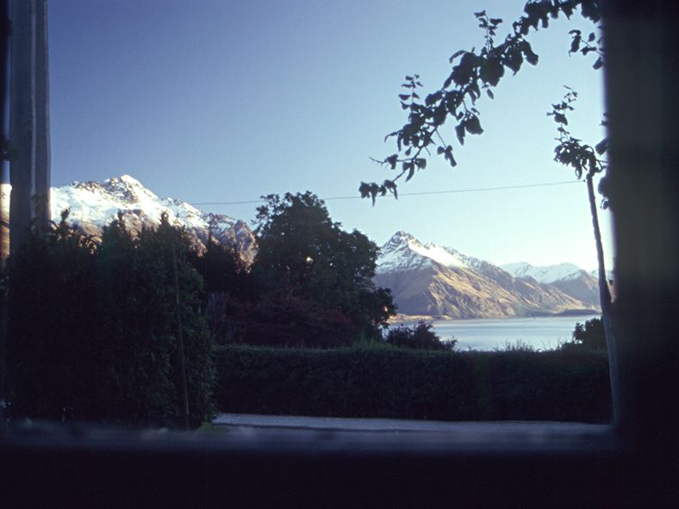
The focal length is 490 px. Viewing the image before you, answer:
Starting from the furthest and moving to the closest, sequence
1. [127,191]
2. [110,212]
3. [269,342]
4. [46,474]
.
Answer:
[269,342] > [110,212] > [127,191] > [46,474]

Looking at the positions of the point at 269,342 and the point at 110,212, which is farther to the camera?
the point at 269,342

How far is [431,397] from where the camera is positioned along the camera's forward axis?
1073 cm

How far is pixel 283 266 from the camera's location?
22931 mm

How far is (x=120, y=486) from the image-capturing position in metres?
0.88

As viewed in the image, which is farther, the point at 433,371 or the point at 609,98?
the point at 433,371

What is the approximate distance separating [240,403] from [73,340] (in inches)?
365

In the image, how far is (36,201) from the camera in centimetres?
343

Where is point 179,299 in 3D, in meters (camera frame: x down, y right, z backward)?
(0.43, -1.53, -4.67)

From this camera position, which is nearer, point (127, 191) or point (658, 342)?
point (658, 342)

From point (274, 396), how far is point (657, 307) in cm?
1167

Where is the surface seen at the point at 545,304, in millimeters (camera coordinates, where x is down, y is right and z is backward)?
(1465, 6024, -14220)

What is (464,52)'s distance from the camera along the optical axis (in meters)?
1.90

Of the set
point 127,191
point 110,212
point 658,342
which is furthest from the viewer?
point 110,212

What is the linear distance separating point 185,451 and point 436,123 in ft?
5.32

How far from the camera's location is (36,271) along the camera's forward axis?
3.42 m

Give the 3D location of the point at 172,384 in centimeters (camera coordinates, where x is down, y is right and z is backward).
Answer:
(116, -148, -435)

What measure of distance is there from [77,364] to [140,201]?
106cm

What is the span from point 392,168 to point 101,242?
9.41ft

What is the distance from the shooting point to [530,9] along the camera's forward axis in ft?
6.70

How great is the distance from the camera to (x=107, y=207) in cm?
257

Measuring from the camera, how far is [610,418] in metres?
0.85

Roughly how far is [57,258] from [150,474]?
321cm
